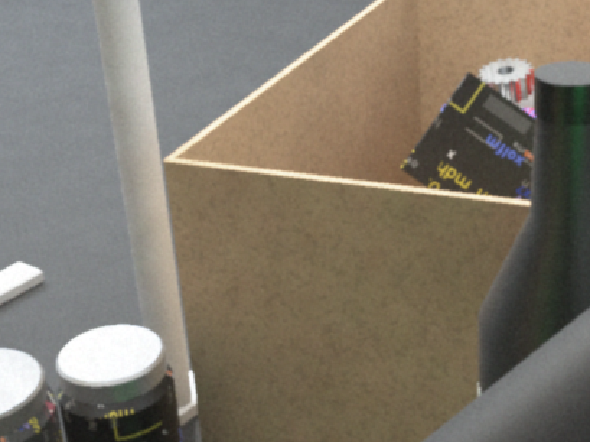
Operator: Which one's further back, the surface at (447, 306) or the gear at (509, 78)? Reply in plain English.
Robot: I think the gear at (509, 78).
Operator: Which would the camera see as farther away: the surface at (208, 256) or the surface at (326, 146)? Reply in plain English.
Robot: the surface at (326, 146)
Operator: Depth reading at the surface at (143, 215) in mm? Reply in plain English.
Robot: Approximately 712 millimeters.
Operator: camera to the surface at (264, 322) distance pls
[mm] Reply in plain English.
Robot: About 643 millimeters from the camera.
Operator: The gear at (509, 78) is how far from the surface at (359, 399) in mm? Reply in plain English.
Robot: I'd say 318 millimeters.
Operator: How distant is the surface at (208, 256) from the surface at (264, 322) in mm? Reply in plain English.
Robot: 49 millimeters or so.
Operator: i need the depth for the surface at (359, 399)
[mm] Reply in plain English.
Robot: Its depth is about 638 millimeters.
